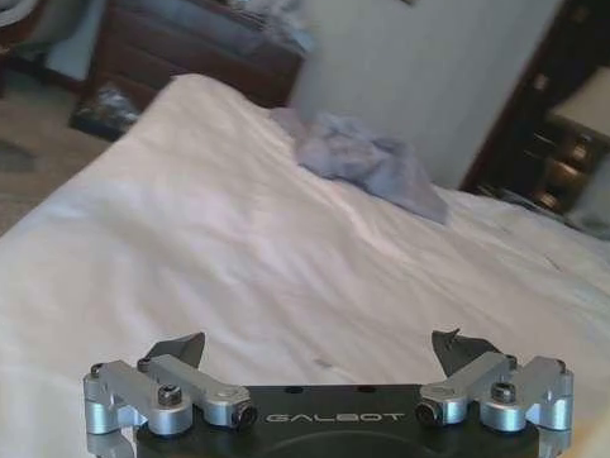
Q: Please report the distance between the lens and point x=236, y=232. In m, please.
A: 0.58 metres
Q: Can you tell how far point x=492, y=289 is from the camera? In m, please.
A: 0.81 metres
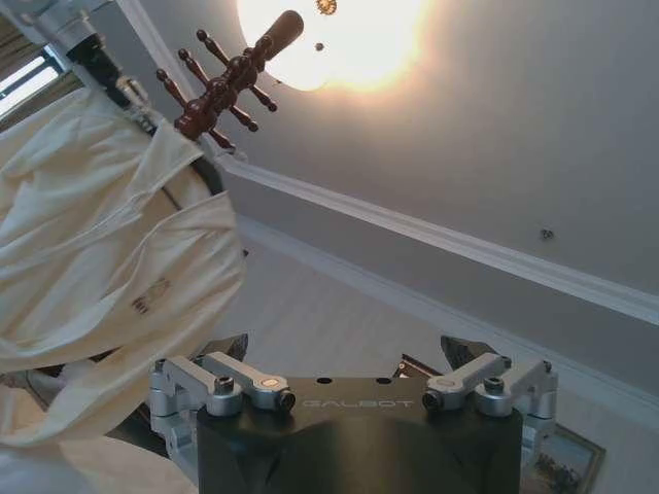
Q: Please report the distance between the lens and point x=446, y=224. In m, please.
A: 2.95 metres
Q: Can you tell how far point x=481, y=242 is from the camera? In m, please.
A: 2.85 metres
